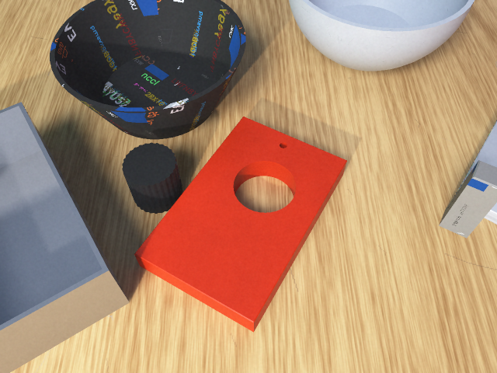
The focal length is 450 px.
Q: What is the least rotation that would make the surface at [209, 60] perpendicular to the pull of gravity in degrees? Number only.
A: 66
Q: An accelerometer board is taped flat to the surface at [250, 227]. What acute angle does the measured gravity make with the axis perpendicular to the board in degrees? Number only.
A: 0
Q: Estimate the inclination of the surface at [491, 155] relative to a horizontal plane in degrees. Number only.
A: 0
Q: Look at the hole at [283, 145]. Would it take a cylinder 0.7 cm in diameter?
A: no
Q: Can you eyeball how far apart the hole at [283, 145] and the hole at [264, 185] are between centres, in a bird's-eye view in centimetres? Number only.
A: 3.3
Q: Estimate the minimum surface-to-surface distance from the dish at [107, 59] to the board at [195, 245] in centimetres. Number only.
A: 2.0
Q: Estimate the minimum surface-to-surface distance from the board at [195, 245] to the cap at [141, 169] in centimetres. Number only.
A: 0.6
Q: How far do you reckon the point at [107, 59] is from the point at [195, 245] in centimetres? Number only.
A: 16.9
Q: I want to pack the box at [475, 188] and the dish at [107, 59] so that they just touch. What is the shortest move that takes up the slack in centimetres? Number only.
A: 14.6
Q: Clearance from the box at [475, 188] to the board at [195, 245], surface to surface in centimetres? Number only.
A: 6.4
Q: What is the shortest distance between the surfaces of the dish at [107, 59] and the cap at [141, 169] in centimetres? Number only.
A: 1.4
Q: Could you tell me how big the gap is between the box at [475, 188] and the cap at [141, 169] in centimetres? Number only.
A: 15.6
